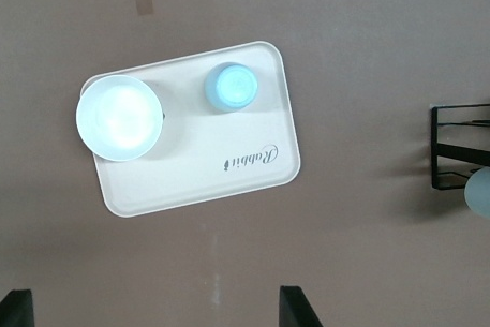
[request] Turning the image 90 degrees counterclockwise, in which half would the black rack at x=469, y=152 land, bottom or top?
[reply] top
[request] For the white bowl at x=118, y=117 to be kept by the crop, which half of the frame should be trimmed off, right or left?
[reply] right
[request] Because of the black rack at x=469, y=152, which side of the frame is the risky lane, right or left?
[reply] right
